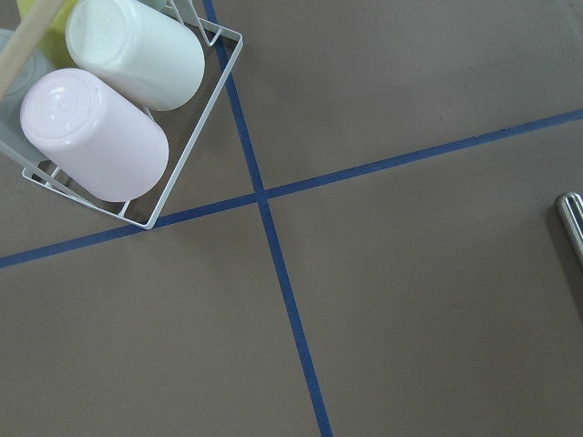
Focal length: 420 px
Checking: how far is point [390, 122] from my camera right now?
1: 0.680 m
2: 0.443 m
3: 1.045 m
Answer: 2
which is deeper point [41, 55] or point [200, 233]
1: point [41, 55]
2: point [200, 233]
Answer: 2
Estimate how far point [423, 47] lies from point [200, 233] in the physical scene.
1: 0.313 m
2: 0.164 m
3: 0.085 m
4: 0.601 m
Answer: 1
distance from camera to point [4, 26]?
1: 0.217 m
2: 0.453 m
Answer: 2
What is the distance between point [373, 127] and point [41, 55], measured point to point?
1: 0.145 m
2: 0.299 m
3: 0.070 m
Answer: 2
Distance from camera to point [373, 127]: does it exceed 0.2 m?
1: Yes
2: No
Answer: 1
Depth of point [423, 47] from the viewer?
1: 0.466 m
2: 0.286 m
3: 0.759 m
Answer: 1
